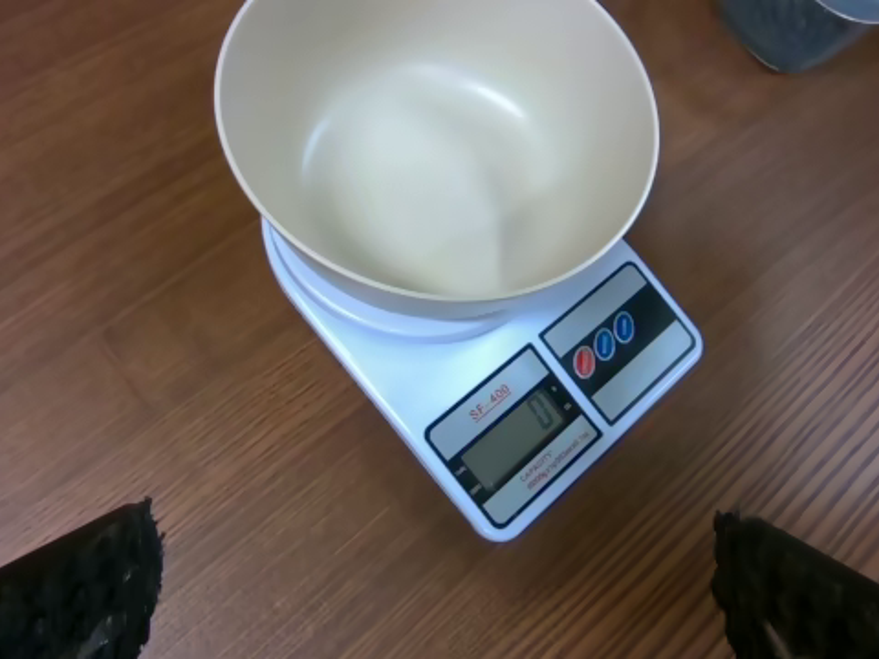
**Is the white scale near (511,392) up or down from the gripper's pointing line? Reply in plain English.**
In the gripper's frame, the vertical direction toward the white scale near (511,392) is down.

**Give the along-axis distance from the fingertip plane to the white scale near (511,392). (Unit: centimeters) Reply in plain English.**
Along the tool axis, the white scale near (511,392) sits beyond the tool tip by 16.4 cm.

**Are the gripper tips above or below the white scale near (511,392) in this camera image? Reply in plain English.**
The gripper tips appear below the white scale near (511,392) in the camera image.

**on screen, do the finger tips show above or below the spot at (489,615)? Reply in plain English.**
The finger tips appear above the spot at (489,615) in the image.

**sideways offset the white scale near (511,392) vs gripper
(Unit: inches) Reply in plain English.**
Measured sideways from the fingers, the position of the white scale near (511,392) is 1.1 in right.

